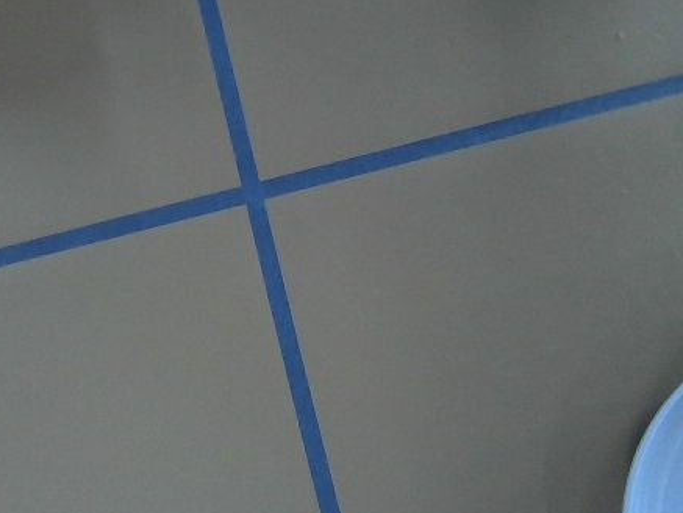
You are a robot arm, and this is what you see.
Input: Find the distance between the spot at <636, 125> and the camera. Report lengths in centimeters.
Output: Roughly 39.4 centimeters from the viewpoint.
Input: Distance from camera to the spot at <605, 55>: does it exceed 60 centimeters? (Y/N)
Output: N
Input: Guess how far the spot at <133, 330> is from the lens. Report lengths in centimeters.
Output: The camera is 37.4 centimeters from the spot at <133, 330>.
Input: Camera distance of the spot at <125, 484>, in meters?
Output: That's 0.369 meters.
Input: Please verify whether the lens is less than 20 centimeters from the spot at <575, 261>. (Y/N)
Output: N
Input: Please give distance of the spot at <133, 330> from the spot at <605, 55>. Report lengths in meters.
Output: Straight line: 0.287 meters.
